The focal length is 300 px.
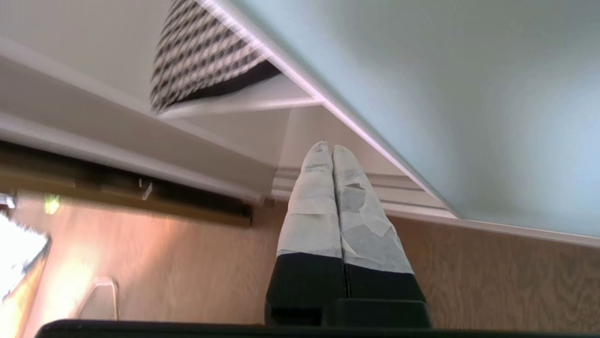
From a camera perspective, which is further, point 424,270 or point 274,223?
point 274,223

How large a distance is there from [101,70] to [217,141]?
321 mm

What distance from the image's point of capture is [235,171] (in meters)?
0.90

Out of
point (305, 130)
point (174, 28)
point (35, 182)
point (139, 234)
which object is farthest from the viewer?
point (139, 234)

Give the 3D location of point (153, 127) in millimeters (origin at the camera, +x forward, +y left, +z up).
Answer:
(692, 338, 99)

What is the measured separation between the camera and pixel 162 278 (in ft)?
4.41

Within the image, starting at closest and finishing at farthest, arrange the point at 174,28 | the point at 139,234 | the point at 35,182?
the point at 174,28
the point at 35,182
the point at 139,234

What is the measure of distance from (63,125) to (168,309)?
3.238ft

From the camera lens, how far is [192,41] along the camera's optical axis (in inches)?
17.71

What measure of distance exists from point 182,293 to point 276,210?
1.903ft

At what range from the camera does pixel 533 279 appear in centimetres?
66.5

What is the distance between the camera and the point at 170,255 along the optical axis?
53.05 inches

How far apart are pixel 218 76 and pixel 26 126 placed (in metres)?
0.41

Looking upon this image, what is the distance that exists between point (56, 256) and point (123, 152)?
1.91 metres

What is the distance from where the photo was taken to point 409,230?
0.83 metres

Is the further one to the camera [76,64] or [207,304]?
[207,304]

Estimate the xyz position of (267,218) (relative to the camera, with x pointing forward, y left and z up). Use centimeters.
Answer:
(108.6, 12.0, -17.2)

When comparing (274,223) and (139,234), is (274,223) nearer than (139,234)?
Yes

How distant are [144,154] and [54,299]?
6.255 ft

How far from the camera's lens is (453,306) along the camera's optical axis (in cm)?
72.7

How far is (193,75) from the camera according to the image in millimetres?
459

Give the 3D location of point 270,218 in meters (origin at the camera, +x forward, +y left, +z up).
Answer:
(1.076, 0.107, -0.172)

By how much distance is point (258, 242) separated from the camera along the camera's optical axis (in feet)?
3.57
